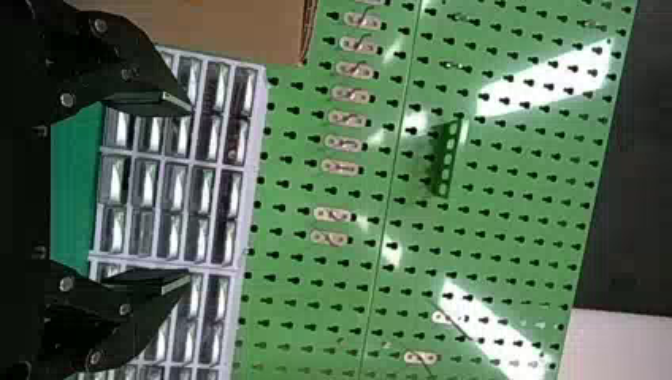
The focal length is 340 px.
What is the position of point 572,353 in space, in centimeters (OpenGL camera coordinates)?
(102.0, -69.9, -146.7)

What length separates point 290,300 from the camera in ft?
2.44

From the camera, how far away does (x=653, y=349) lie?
1.51m

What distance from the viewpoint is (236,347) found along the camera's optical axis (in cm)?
72.9

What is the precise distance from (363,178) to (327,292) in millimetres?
257

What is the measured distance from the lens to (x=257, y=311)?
723 mm

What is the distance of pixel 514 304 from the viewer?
0.80m

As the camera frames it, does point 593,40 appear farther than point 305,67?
Yes

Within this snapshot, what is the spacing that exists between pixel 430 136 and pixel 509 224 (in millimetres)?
272

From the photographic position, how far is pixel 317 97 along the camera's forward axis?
701 millimetres

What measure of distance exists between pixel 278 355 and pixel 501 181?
626 mm

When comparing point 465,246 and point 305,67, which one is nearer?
point 305,67

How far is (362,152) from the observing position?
718mm

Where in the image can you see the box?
(229,27)

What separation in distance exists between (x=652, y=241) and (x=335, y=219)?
170.1 cm

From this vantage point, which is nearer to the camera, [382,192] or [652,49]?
[382,192]

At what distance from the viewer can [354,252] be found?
2.405ft

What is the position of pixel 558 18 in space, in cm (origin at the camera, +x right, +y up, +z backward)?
(49.8, 39.5, -76.2)
